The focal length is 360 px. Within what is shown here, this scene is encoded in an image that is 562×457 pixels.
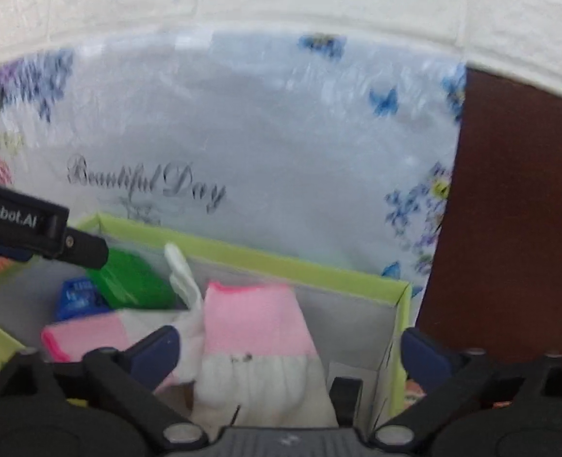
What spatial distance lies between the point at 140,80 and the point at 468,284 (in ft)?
0.948

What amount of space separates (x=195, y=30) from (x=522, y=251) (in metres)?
0.283

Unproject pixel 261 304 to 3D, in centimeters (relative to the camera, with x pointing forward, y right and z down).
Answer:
(22.7, -1.3, 4.8)

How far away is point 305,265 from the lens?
25.2cm

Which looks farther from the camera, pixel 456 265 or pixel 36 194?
pixel 36 194

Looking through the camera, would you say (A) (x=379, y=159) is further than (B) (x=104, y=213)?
No

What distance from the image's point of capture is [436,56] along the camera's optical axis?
0.194 m

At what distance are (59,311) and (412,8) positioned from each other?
333 mm

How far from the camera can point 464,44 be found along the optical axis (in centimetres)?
19.9

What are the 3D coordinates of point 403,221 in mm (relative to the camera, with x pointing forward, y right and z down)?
(230, 81, -5)

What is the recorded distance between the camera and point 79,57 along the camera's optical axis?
259 mm

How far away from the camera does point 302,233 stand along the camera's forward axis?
0.836 feet

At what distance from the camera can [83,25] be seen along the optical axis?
273 mm

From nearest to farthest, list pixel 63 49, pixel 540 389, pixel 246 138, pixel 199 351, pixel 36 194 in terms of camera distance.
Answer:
pixel 540 389, pixel 199 351, pixel 246 138, pixel 63 49, pixel 36 194

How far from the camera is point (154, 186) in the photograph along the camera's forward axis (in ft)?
0.915

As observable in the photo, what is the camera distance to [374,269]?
0.247 meters

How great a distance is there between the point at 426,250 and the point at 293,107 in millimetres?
131

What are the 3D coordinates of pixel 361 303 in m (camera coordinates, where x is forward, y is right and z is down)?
(0.248, 0.057, 0.053)

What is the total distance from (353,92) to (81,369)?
8.09 inches

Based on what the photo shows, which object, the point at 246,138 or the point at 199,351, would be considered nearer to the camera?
the point at 199,351

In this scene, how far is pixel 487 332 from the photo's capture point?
0.778ft

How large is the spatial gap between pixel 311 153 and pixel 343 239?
63 millimetres

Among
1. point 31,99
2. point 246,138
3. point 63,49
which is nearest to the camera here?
point 246,138
